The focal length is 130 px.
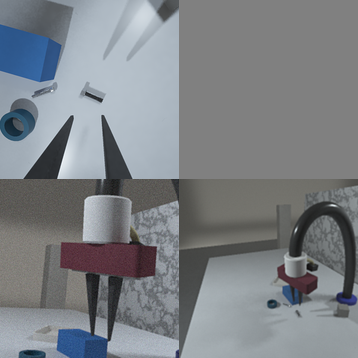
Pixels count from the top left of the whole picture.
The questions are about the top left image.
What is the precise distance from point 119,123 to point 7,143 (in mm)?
200

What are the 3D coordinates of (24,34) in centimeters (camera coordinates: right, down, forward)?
(-7.7, -6.5, 15.9)

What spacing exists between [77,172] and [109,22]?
253 mm

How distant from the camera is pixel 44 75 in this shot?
173mm

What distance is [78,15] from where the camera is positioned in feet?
0.63

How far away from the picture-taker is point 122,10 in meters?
0.18

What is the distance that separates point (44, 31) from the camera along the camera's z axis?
0.20 m

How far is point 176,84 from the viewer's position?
0.19m

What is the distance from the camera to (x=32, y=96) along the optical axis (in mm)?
212

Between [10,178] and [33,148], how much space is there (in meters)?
0.08

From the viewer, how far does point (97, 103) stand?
20.9 centimetres

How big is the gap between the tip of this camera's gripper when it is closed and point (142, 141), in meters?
0.12

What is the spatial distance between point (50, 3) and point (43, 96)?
139 mm

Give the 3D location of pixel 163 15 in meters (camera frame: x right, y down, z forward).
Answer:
(0.104, -0.103, 0.179)

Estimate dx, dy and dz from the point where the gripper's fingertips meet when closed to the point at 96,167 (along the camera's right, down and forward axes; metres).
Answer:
(0.015, 0.104, 0.081)

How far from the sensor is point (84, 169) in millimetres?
229

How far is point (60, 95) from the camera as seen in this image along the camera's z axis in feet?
0.70

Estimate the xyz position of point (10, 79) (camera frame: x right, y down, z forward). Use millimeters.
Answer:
(-128, -16, 220)

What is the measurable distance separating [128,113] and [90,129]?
0.222 feet

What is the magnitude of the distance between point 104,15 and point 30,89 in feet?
0.53
